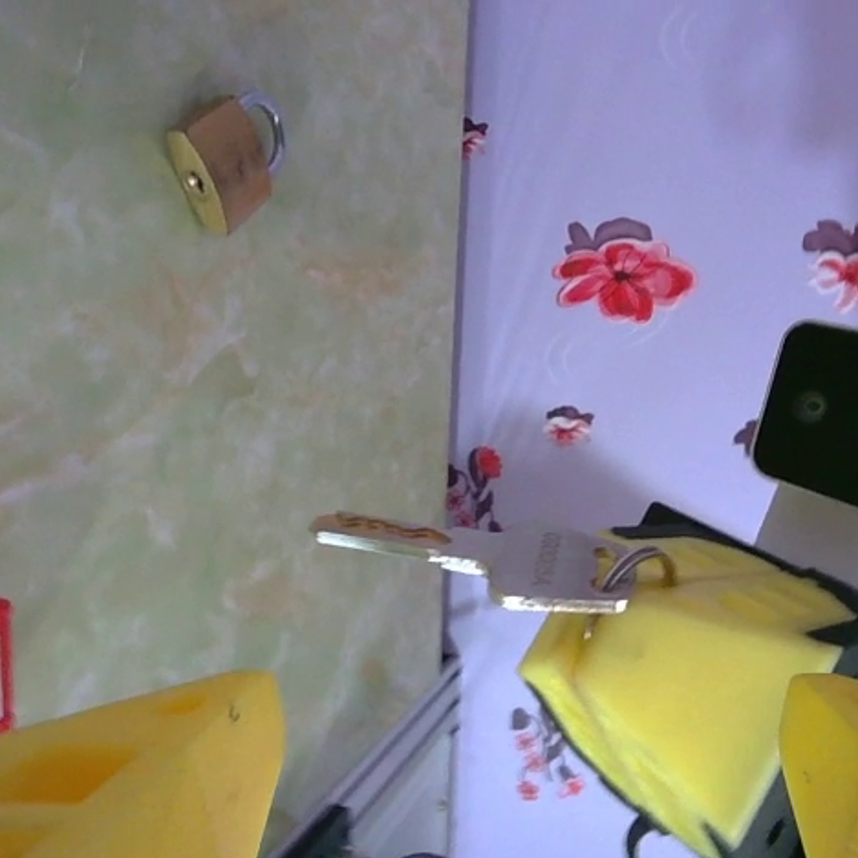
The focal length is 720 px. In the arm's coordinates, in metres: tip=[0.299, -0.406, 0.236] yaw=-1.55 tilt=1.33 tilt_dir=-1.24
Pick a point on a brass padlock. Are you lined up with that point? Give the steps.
Brass padlock: pixel (227, 163)
Where the gripper would land if it went straight down: left of the picture
Offset right in the picture ~ 0.198 m
Offset up in the picture ~ 0.101 m
Picture right, in the arm's axes = (cos(yaw), sin(yaw)) = (cos(-1.55), sin(-1.55)) = (0.021, -1.000)
Picture up, in the arm's axes = (-sin(yaw), cos(yaw)) = (1.000, 0.021)
Move = offset right * picture right + offset up * picture up = 0.198 * (0.021, -1.000) + 0.101 * (1.000, 0.021) = (0.105, -0.196) m
New position = tip + move = (0.299, -0.406) + (0.105, -0.196) = (0.404, -0.602) m
Length of the move = sqrt(0.105**2 + (-0.196)**2) = 0.222 m
Lined up (within 0.02 m)? 0.222 >= 0.02, so no
